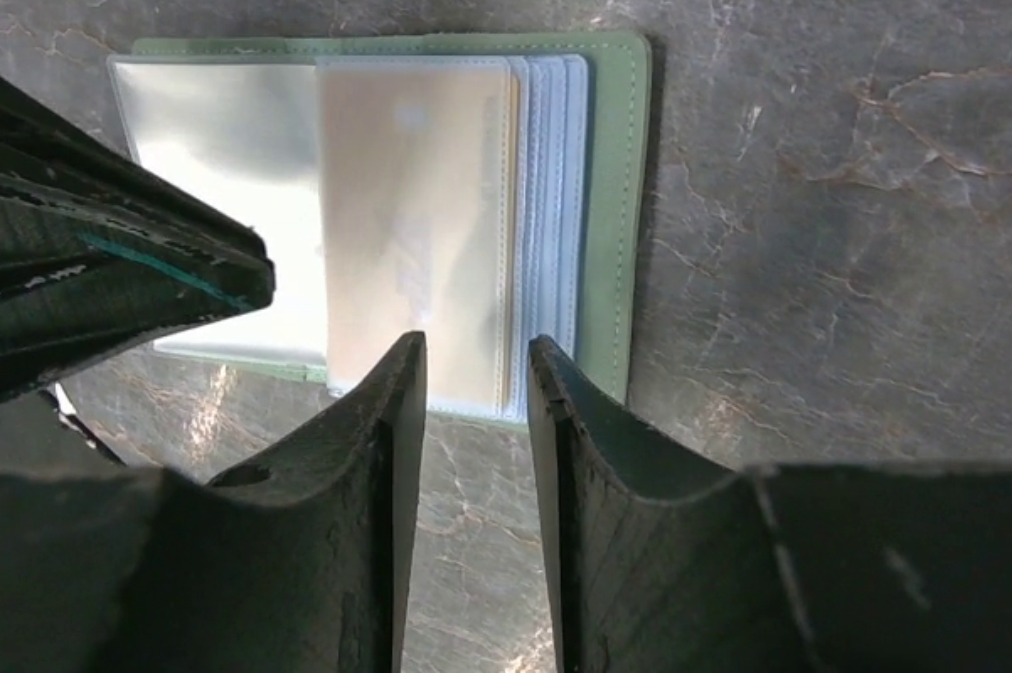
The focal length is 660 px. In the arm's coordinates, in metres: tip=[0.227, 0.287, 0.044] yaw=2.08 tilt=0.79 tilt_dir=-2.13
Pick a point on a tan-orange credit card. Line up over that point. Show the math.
Tan-orange credit card: pixel (416, 133)
Spot straight below the gripper: (510, 324)
Offset right in the picture ≈ -0.024 m
Offset up in the picture ≈ 0.048 m
Picture right, in the arm's axes = (cos(yaw), sin(yaw)) = (cos(2.08), sin(2.08)) = (-0.487, 0.873)
Picture up, in the arm's axes = (-sin(yaw), cos(yaw)) = (-0.873, -0.487)
Move = offset right * picture right + offset up * picture up = -0.024 * (-0.487, 0.873) + 0.048 * (-0.873, -0.487) = (-0.030, -0.044) m
New position = tip + move = (0.227, 0.287) + (-0.030, -0.044) = (0.197, 0.243) m
Length of the move = sqrt((-0.030)^2 + (-0.044)^2) = 0.053 m
Lined up before the move (within 0.02 m)? 0.053 >= 0.02, so no
